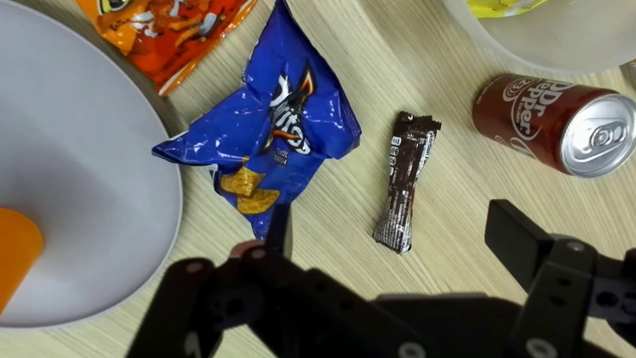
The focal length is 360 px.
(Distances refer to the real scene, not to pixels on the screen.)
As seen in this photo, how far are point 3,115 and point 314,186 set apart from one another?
0.23 m

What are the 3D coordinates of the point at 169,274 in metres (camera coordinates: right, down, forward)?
(-0.044, 0.027, 0.105)

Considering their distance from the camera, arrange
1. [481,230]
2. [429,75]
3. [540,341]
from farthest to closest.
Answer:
[481,230]
[429,75]
[540,341]

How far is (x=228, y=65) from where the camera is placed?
271 millimetres

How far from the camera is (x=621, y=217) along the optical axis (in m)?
0.38

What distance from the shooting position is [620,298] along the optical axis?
111mm

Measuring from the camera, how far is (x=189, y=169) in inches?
11.70

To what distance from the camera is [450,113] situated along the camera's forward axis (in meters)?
0.31

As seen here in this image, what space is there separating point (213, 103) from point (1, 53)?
0.14 meters

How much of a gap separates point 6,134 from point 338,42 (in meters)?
0.25

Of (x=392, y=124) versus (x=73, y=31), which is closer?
(x=73, y=31)

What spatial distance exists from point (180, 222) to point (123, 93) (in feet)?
0.35

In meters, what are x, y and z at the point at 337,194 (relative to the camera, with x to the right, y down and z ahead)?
(0.015, 0.014, 0.323)

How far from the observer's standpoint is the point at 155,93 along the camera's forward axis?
10.70 inches

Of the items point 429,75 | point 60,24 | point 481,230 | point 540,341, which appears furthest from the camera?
point 481,230

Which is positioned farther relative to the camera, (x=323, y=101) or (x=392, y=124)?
(x=392, y=124)

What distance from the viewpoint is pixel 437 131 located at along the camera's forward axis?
1.032ft

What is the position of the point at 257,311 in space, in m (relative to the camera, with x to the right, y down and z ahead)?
(-0.020, 0.042, 0.117)

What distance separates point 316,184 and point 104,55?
7.17 inches

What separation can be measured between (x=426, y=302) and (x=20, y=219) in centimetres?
32.6

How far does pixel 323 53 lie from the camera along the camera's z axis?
0.28 meters

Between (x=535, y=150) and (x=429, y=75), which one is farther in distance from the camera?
(x=429, y=75)

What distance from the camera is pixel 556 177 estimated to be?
13.78 inches
